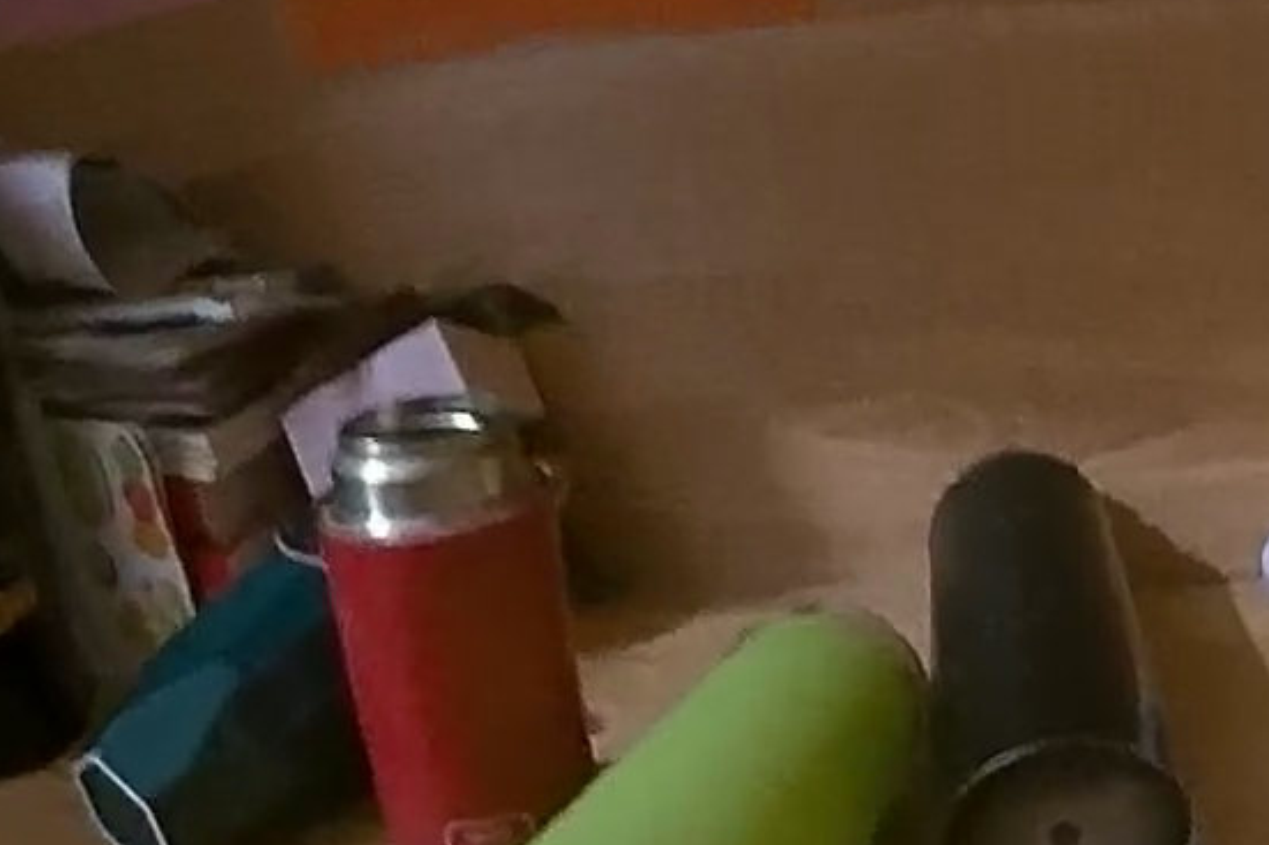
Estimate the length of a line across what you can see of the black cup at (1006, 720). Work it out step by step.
Real size ≈ 5.4 cm
Edges: (927, 742), (1147, 681)
Apparent size = √((1147 − 927)² + (742 − 681)²) = 228 px
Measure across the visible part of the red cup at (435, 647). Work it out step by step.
Real size ≈ 5.8 cm
Edges: (344, 662), (569, 627)
Apparent size = √((569 − 344)² + (662 − 627)²) = 228 px
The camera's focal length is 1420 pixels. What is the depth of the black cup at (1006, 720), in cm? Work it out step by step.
Depth = focal length × real size ÷ apparent size = 1420 × 5.4 ÷ 228 = 33.6 cm
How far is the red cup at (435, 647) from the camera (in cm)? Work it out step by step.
Depth = focal length × real size ÷ apparent size = 1420 × 5.8 ÷ 228 = 36.1 cm
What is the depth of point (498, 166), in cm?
51.4
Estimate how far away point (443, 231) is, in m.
0.527
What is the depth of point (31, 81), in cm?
53.9
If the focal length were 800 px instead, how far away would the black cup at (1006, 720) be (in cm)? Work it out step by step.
Depth = focal length × real size ÷ apparent size = 800 × 5.4 ÷ 228 = 18.9 cm
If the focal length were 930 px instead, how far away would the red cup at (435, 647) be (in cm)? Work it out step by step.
Depth = focal length × real size ÷ apparent size = 930 × 5.8 ÷ 228 = 23.7 cm
